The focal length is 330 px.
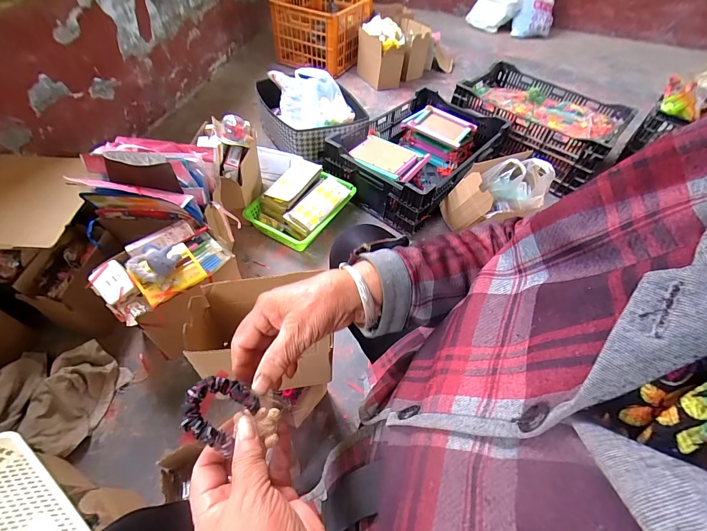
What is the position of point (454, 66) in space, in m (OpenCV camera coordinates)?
(0.634, -1.249, 2.050)

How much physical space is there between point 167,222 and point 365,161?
0.610 metres

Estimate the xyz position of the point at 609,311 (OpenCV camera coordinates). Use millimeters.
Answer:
(126, 23, 161)

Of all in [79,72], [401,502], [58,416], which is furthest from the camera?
[79,72]

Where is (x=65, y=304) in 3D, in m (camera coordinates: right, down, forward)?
(-0.609, 0.082, 0.690)

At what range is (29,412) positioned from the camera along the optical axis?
646mm

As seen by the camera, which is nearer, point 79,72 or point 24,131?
point 24,131

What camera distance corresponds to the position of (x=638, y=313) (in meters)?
0.126

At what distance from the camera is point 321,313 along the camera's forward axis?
0.866 ft

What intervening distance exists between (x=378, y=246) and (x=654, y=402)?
0.744 feet

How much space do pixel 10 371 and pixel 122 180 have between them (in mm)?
447

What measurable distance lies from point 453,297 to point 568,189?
1233 mm

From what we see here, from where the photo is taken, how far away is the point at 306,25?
1.863m

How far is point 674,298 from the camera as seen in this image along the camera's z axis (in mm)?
122

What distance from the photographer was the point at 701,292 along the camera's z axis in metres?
0.116

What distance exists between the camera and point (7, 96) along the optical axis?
88.9cm

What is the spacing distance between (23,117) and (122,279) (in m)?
0.728

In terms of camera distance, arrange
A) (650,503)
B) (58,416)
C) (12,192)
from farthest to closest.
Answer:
1. (12,192)
2. (58,416)
3. (650,503)

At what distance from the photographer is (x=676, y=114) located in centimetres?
117.3

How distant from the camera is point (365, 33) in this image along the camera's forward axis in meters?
1.619

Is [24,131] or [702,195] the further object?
[24,131]

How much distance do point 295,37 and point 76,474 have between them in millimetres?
2155

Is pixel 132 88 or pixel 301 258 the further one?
pixel 132 88
